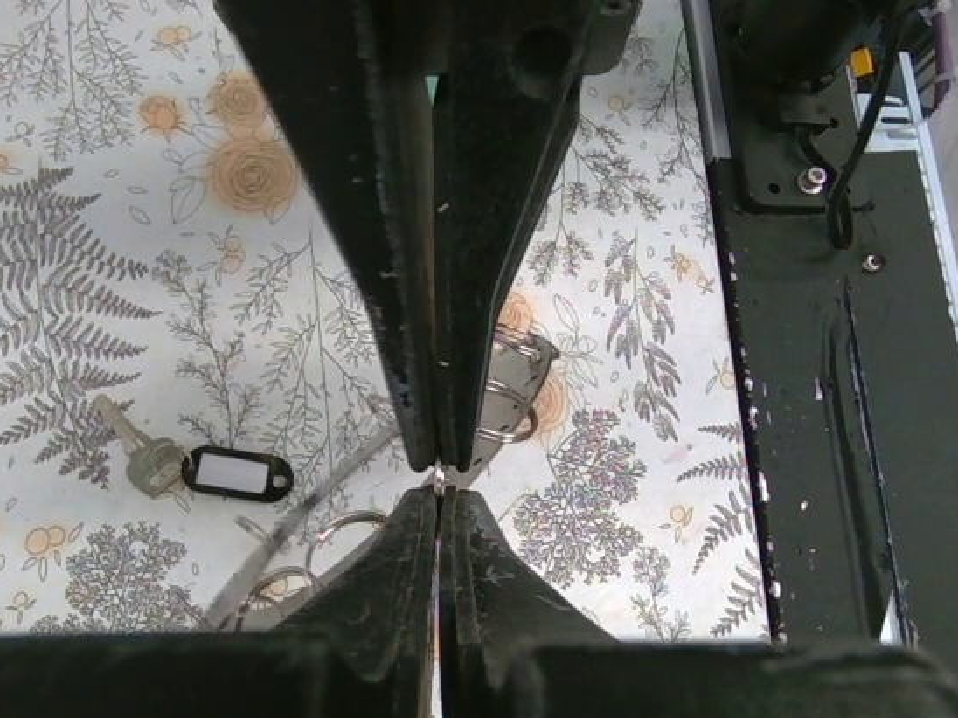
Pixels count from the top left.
Suppose you stand behind the camera facing the same way. Which shoulder, left or right, is the black-tagged key @ <231, 474> closer to?
(A) left (B) right
(A)
Suppose two grippers wait at opposite side edges of the image. Which one, left or right, has the shorter reach to the black-tagged key @ <231, 474>?
(A) left (B) right
(A)
